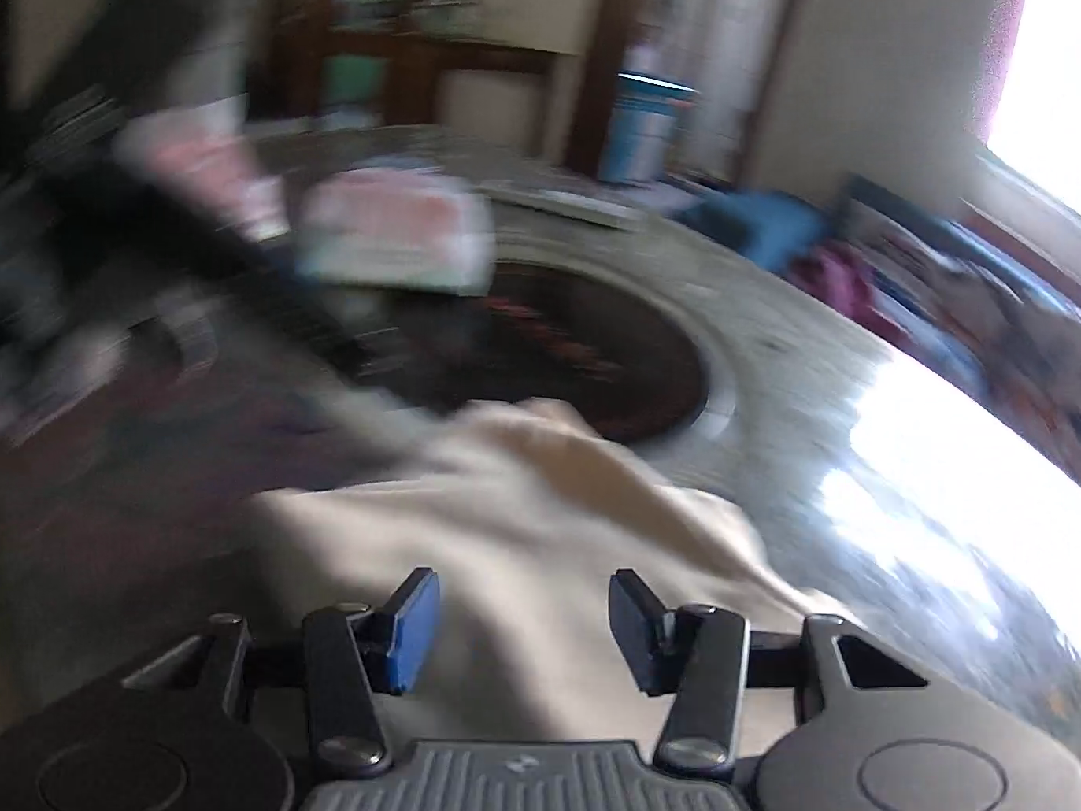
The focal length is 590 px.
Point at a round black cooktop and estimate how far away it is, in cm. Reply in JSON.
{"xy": [550, 333], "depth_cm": 38.7}
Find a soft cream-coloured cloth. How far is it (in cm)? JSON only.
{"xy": [523, 511], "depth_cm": 22.8}
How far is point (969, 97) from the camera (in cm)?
118.5
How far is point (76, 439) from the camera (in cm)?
23.6
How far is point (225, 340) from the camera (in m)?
0.317
